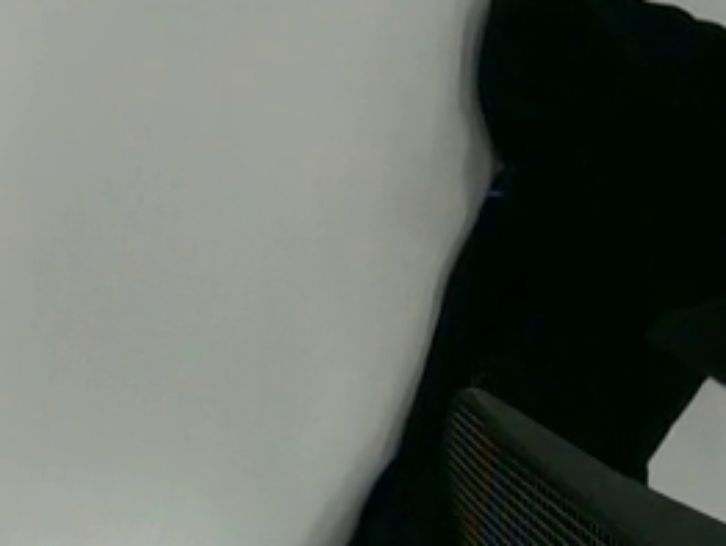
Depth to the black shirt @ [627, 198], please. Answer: 24.0 in.
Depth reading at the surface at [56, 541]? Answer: 16.8 in.
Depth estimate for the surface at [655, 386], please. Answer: 24.1 in.
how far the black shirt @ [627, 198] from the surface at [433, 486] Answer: 7.8 in.
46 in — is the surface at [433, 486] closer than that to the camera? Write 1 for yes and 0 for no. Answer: 1
